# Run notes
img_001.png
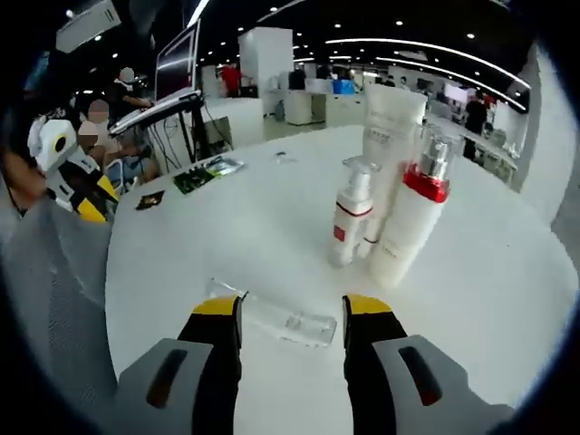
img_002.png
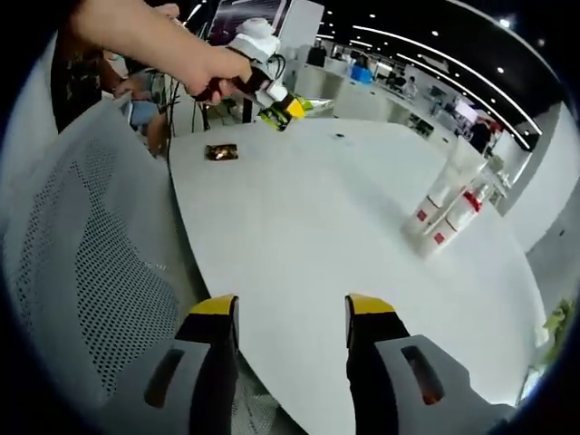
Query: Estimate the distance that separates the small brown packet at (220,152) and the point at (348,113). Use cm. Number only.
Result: 289.0
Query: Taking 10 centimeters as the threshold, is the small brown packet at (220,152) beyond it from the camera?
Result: Yep
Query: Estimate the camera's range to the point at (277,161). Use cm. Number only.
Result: 35.2
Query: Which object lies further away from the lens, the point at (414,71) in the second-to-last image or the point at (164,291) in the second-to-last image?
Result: point at (414,71) in the second-to-last image
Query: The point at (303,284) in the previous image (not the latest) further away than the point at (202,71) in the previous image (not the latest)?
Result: Nope
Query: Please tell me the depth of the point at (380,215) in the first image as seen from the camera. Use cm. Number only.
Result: 17.1
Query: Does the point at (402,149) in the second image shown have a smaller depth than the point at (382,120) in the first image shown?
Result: Nope
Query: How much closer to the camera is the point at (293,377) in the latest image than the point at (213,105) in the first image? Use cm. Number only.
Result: 157.4
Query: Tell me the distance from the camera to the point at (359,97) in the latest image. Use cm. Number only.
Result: 231.7
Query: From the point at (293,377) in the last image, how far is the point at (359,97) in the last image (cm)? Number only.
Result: 304.8
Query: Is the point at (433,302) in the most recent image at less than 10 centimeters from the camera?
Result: Nope
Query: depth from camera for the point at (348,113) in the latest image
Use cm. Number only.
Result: 261.8
